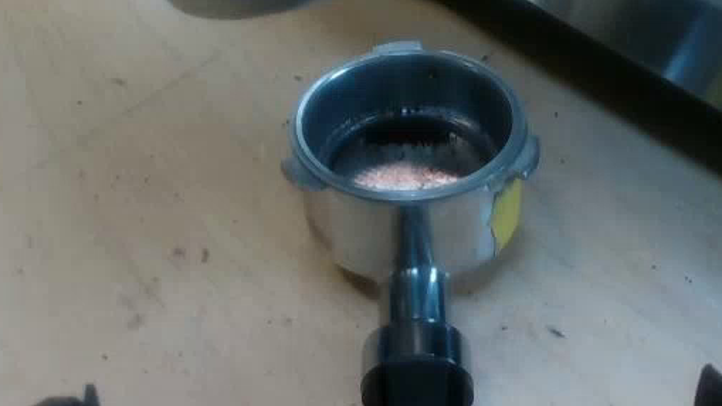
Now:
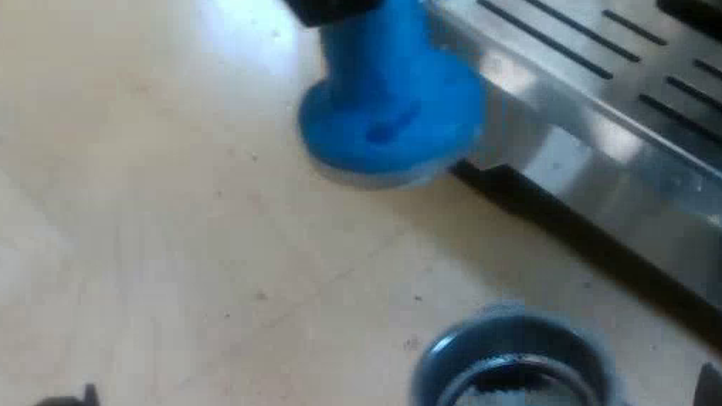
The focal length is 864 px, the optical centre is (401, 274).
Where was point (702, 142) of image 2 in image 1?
out of view
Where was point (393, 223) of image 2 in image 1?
hidden
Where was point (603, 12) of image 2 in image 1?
out of view
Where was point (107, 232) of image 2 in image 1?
out of view
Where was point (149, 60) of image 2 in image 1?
out of view
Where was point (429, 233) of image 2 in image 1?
[311, 14]
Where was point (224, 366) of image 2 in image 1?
[77, 153]
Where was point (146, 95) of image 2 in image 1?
out of view
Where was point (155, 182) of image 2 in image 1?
out of view
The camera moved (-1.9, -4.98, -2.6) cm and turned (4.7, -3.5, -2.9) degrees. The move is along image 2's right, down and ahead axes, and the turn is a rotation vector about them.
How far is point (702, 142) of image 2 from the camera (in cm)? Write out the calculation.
Same point in image 1: out of view, so can't triangulate
Depth ~ 28.5 cm
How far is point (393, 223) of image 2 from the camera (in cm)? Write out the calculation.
Same point in image 1: hidden, so can't triangulate
Depth ~ 33.6 cm
